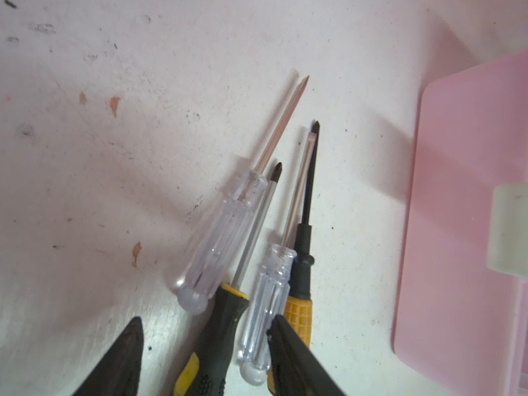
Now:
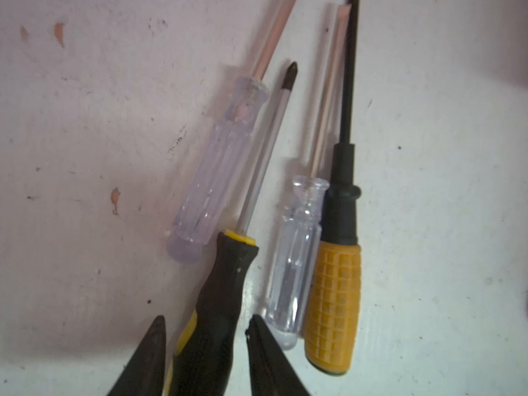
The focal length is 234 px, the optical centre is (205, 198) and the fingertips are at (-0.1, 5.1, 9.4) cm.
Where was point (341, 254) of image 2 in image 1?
[301, 306]
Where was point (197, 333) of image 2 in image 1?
[198, 377]
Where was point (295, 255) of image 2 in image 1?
[270, 306]
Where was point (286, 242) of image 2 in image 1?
[265, 295]
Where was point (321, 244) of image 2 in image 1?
[289, 298]
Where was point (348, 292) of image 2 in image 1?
[305, 336]
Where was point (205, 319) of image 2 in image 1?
[206, 364]
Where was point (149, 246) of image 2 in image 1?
[158, 296]
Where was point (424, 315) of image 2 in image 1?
[339, 349]
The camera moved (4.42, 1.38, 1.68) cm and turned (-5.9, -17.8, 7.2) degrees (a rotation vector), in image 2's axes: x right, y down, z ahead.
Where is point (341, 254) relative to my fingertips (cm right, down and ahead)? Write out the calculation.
Match in image 1: (301, 306)
Lens distortion: small
Corrected for the turn = (301, 306) rotated by (5.9, 17.8, -7.2) degrees = (410, 278)
Parallax in x = 410 - 341 = 69 px
Pixels from centre = 410 - 205 = 205 px
Depth = (focal length * move right - pixels from centre * move ahead) / parallax = (234 * 4.42 - 205 * 1.68) / 69 = (1034.28 - 344.4) / 69 = 689.88 / 69 = 10.0 cm
Right of the camera ≈ 5.8 cm
Down from the camera ≈ 2.2 cm
From the fingertips = (right, down, depth) - fingertips = (5.8, 2.2, 10.0) - (-0.1, 5.1, 9.4) = (5.9, -2.9, 0.6) cm
If I closed now, would that point be between the fingertips? no
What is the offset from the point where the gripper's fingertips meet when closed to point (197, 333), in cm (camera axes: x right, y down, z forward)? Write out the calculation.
Match in image 1: (198, 377)
Lens distortion: small
Corrected for the turn = (198, 377) rotated by (5.9, 17.8, -7.2) degrees = (291, 345)
Parallax in x = 291 - 197 = 94 px
Pixels from centre = 291 - 205 = 86 px
Depth = (focal length * move right - pixels from centre * move ahead) / parallax = (234 * 4.42 - 86 * 1.68) / 94 = (1034.28 - 144.48) / 94 = 889.8 / 94 = 9.5 cm
Right of the camera ≈ -0.3 cm
Down from the camera ≈ 5.1 cm
From the fingertips = (right, down, depth) - fingertips = (-0.3, 5.1, 9.5) - (-0.1, 5.1, 9.4) = (-0.2, 0.0, 0.1) cm
If I closed now, would that point be between the fingertips? yes
